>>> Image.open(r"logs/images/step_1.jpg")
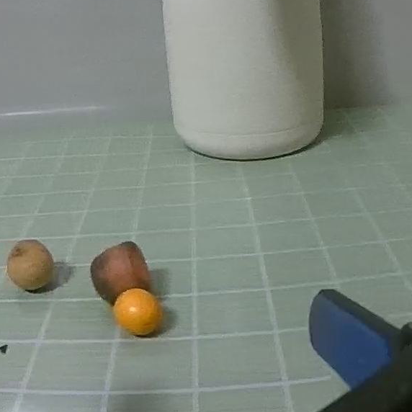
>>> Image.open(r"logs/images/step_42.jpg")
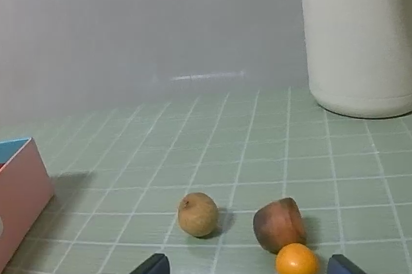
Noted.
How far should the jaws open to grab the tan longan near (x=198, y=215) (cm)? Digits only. 2.6
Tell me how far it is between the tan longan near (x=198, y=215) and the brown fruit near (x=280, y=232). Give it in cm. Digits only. 5.4
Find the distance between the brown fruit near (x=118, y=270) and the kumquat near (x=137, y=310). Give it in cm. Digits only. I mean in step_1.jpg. 2.4
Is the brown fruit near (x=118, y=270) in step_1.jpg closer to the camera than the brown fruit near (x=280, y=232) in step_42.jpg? no
